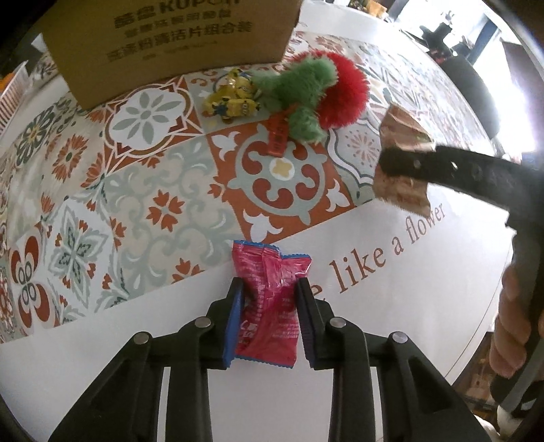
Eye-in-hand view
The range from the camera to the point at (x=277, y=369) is 128mm.
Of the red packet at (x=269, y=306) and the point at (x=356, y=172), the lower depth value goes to the red packet at (x=269, y=306).
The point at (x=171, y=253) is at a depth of 130mm.
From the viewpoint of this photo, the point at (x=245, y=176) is 150mm away.
